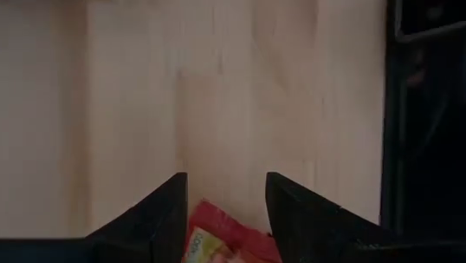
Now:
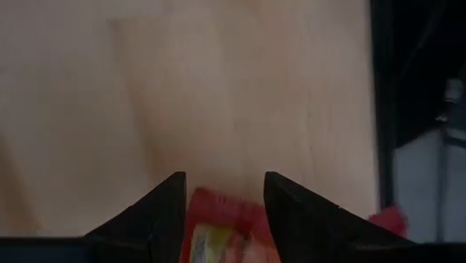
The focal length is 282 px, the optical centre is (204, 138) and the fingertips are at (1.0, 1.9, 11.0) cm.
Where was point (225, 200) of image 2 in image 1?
[224, 214]
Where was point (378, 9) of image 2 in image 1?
[392, 103]
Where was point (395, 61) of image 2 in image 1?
[404, 147]
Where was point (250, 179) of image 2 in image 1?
[255, 210]
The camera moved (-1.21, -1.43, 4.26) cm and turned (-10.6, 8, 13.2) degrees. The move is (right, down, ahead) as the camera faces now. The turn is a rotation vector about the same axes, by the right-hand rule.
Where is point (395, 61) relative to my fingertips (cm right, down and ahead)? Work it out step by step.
Same point in image 1: (404, 147)
Lens distortion: small
Without the rotation = (404, 147) rotated by (10.6, -8, -13.2) degrees = (345, 57)
Parallax in x = 345 - 395 = -50 px
Pixels from centre = 345 - 204 = 141 px
Depth = (focal length * move right - pixels from centre * move ahead) / parallax = (282 * (-1.21) - 141 * 4.26) / (-50) = (-341.22 - 600.66) / (-50) = -941.88 / (-50) = 18.8 cm
Right of the camera ≈ 12.9 cm
Down from the camera ≈ -5.2 cm
Offset = (right, down, depth) - fingertips = (12.9, -5.2, 18.8) - (1.0, 1.9, 11.0) = (11.9, -7.1, 7.8) cm
Would the fingertips close on that exact spot? no
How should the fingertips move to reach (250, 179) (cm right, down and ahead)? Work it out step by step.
Same point in image 1: (255, 210)
Lens distortion: small
Without the rotation = (255, 210) rotated by (10.6, -8, -13.2) degrees = (223, 148)
Parallax in y = 148 - 179 = -31 px
Pixels from centre = 148 - 138 = 10 px
Depth = (focal length * move down - pixels from centre * move ahead) / parallax = (282 * (-1.43) - 10 * 4.26) / (-31) = (-403.26 - 42.6) / (-31) = -445.86 / (-31) = 14.4 cm
Right of the camera = (x - centre x) * depth / focal length = (250 - 204) * 14.4 / 282 = 2.3 cm
Down from the camera = (y - centre y) * depth / focal length = (179 - 138) * 14.4 / 282 = 2.1 cm
Offset = (right, down, depth) - fingertips = (2.3, 2.1, 14.4) - (1.0, 1.9, 11.0) = (1.3, 0.2, 3.4) cm
Would the fingertips close on that exact spot? no
